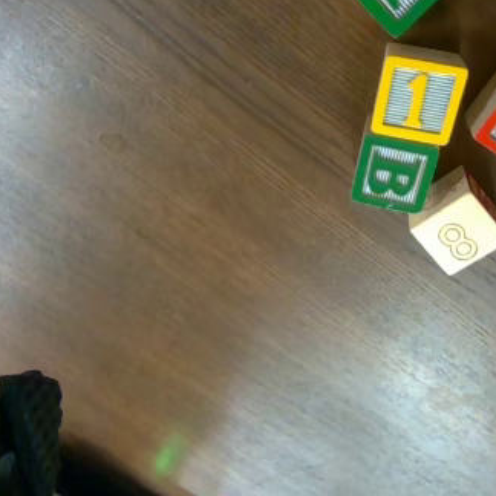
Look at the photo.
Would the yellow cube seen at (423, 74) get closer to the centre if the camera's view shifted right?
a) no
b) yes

b) yes

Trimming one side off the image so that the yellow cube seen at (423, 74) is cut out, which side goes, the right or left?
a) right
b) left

a) right

